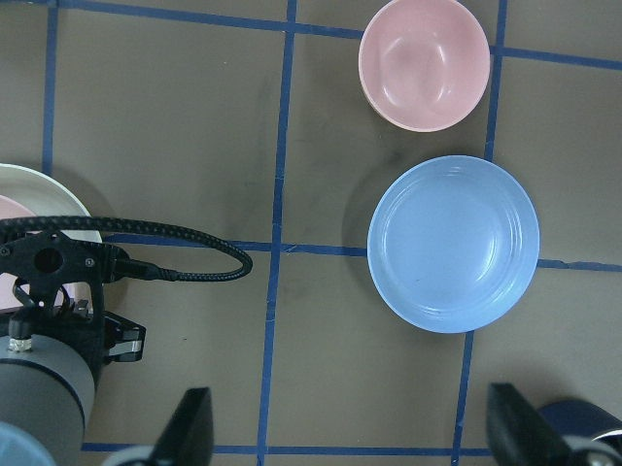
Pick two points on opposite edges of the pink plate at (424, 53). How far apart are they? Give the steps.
Real span ≈ 13.4 cm
Edges: (359, 66), (489, 66)
Span in pixels = 489 − 359 = 130 px
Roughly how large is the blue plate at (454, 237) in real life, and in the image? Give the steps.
Real span ≈ 20.2 cm
Edges: (453, 155), (453, 332)
Span in pixels = 332 − 155 = 177 px
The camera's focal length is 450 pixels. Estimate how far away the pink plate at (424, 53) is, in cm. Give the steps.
Distance from the camera = focal length × real span ÷ span in pixels = 450 × 13.4 ÷ 130 = 46.4 cm
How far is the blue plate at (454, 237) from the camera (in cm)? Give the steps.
Distance from the camera = focal length × real span ÷ span in pixels = 450 × 20.2 ÷ 177 = 51.4 cm
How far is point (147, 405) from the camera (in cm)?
51.1
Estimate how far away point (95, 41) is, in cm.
47.0
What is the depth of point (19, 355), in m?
0.232
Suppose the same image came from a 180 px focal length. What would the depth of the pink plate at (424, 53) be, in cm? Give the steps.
Distance from the camera = focal length × real span ÷ span in pixels = 180 × 13.4 ÷ 130 = 18.6 cm
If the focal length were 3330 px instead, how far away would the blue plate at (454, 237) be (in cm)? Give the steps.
Distance from the camera = focal length × real span ÷ span in pixels = 3330 × 20.2 ÷ 177 = 380.0 cm
